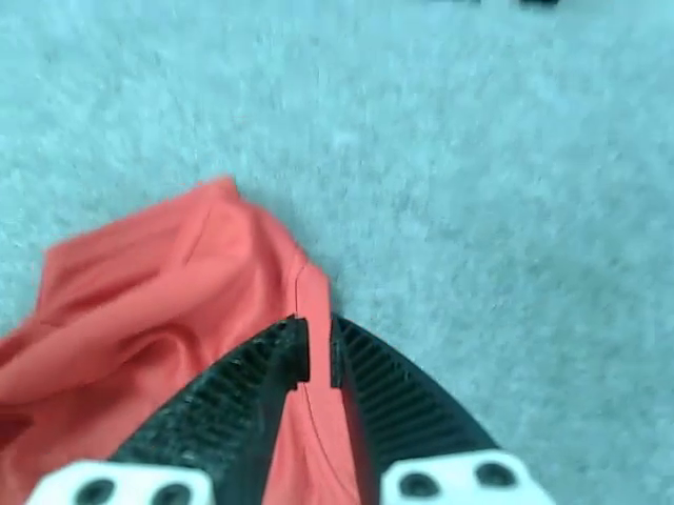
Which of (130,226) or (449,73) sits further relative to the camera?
(449,73)

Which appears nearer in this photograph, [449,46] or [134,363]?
[134,363]

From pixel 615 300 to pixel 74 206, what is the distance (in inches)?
12.69

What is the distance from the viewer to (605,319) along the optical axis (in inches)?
10.90

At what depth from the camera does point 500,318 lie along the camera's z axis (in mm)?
274

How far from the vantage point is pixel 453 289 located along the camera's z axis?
10.90 inches

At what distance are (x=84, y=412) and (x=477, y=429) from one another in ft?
0.688

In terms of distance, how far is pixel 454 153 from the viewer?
29.1 cm

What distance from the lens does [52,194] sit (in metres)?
0.287

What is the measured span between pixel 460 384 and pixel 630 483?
105 mm

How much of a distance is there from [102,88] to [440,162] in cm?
21.4

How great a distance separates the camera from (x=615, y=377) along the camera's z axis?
0.271 m

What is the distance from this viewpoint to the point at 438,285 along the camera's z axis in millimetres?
277

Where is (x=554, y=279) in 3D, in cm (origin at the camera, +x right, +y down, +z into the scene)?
(13.0, 1.9, 28.0)

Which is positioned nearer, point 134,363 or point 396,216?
point 134,363

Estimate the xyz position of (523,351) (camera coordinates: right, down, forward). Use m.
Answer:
(0.109, 0.060, 0.271)

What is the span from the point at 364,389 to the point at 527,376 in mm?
201

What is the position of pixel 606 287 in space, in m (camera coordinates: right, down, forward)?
(0.160, 0.024, 0.280)

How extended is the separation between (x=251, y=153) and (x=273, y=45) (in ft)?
0.238

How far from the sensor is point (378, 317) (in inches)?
10.78

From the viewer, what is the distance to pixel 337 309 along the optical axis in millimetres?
275
